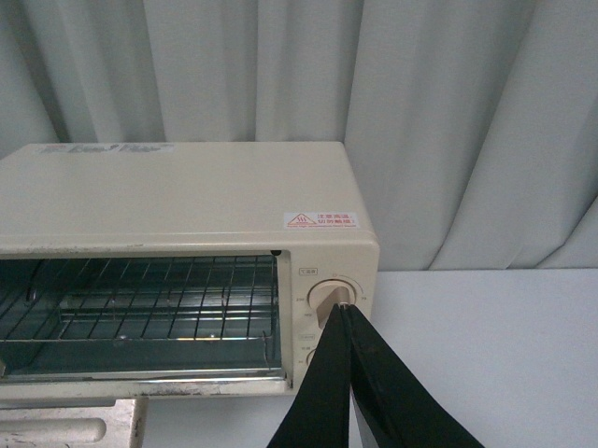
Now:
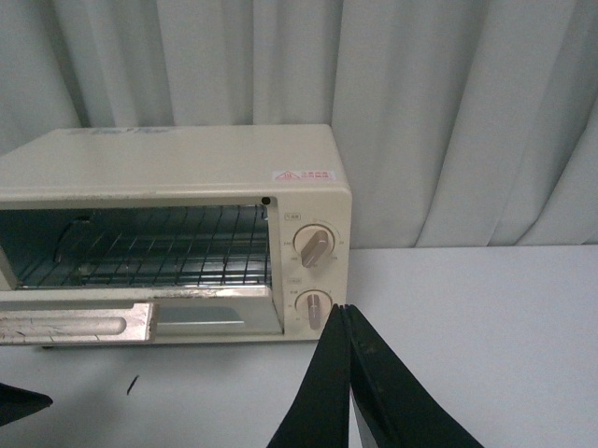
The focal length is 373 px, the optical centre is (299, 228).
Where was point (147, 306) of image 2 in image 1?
[132, 403]
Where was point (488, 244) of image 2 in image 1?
[508, 266]
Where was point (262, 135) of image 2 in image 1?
[267, 157]
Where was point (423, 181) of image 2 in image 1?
[444, 203]
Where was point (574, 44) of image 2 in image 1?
out of view
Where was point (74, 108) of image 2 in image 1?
[49, 120]
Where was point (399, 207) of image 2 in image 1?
[415, 229]
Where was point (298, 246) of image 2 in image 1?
[313, 303]
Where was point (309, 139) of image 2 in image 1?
[322, 163]
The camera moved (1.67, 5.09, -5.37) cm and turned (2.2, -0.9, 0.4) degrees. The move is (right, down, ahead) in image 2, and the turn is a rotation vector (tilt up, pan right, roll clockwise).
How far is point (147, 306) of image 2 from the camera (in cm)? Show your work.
Same point in image 1: (132, 403)
Lens distortion: small
Without the rotation = (132, 403) rotated by (-2.2, 0.9, -0.4) degrees = (137, 421)
Parallax in y = 421 - 306 = 115 px
Pixels from centre = 421 - 228 = 193 px
Depth = (focal length · move down - pixels from centre · move ahead) / parallax = (373 · 5.09 - 193 · (-5.37)) / 115 = (1898.57 - (-1036.41)) / 115 = 2934.98 / 115 = 25.5 cm
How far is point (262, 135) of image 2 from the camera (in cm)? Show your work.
Same point in image 1: (267, 157)
Lens distortion: small
Without the rotation = (267, 157) rotated by (-2.2, 0.9, -0.4) degrees = (273, 172)
Parallax in y = 172 - 135 = 37 px
Pixels from centre = 172 - 228 = -56 px
Depth = (focal length · move down - pixels from centre · move ahead) / parallax = (373 · 5.09 - (-56) · (-5.37)) / 37 = (1898.57 - 300.72) / 37 = 1597.85 / 37 = 43.2 cm
